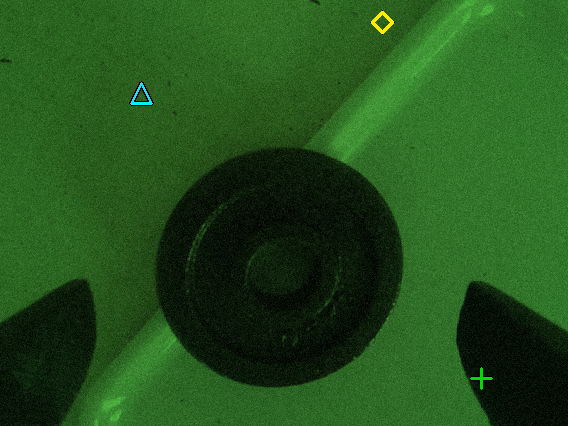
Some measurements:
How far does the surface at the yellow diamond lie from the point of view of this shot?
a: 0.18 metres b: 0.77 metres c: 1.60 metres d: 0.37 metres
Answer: a: 0.18 metres
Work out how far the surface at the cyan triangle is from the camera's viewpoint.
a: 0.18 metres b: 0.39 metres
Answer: a: 0.18 metres
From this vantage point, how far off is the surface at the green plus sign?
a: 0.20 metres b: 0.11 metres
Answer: b: 0.11 metres
